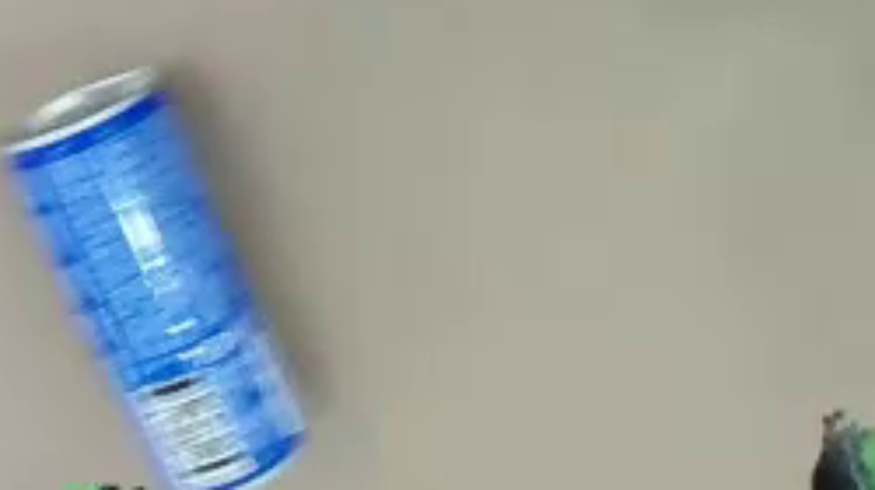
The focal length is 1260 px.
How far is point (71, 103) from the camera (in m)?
0.40
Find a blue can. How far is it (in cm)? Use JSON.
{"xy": [99, 155], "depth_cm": 35.8}
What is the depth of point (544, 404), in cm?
42.5
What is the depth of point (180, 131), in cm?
40.4
